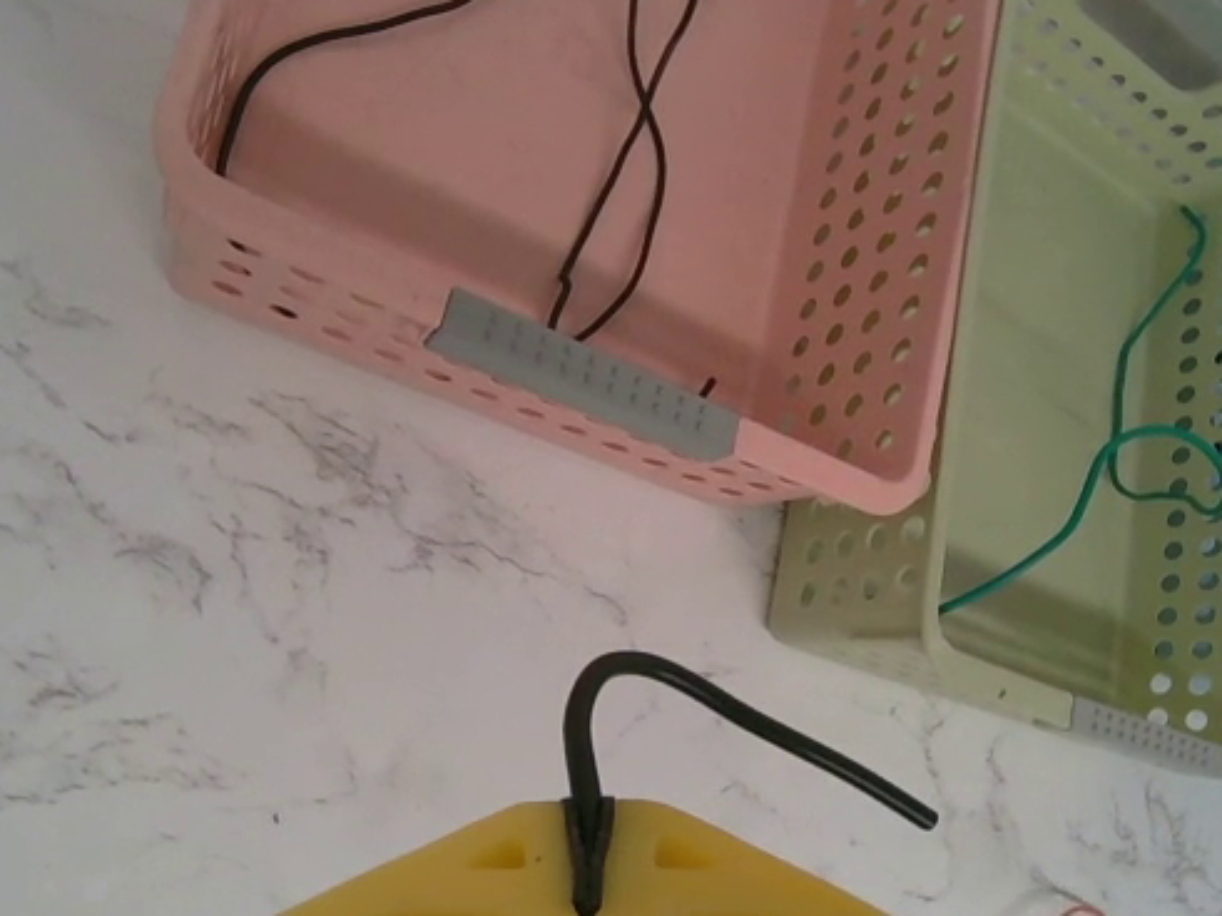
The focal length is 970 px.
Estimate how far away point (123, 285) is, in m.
0.258
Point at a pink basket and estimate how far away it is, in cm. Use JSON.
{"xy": [416, 165], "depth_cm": 29.7}
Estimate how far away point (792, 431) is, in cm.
32.0
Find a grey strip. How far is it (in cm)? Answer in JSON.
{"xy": [494, 339], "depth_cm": 21.5}
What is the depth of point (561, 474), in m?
0.313
